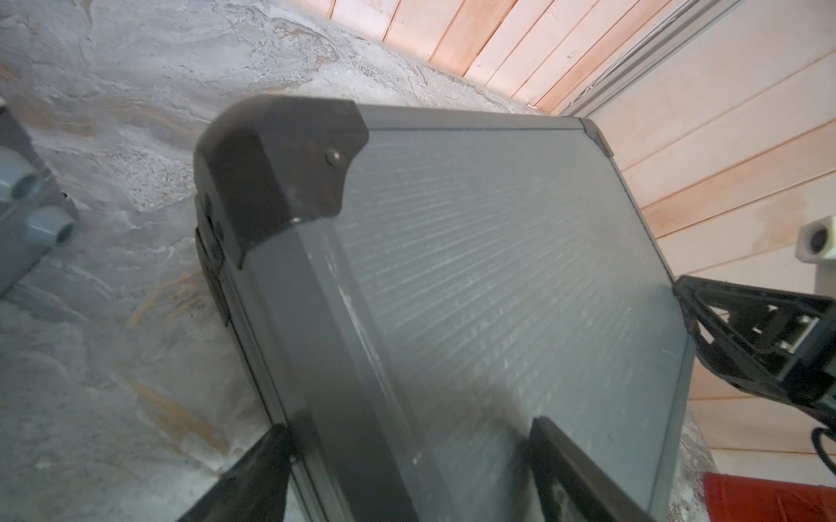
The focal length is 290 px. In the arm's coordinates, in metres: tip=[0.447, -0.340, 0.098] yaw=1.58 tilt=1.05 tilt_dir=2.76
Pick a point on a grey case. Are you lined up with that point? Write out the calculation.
Grey case: pixel (497, 279)
Spot straight below the gripper: (411, 431)
Error right in the image: about 0.024 m
Error up in the image: about 0.048 m
Image right, in the arm's axes = (cos(yaw), sin(yaw)) = (cos(1.58), sin(1.58)) = (-0.009, 1.000)
Image up, in the arm's axes = (-sin(yaw), cos(yaw)) = (-1.000, -0.009)
Move = error right * image right + error up * image up = 0.024 * (-0.009, 1.000) + 0.048 * (-1.000, -0.009) = (-0.048, 0.024) m
New position = tip + move = (0.447, -0.340) + (-0.048, 0.024) = (0.399, -0.316) m
Length of the move = sqrt((-0.048)^2 + 0.024^2) = 0.054 m
Lined up (within 0.02 m)? 0.054 >= 0.02, so no
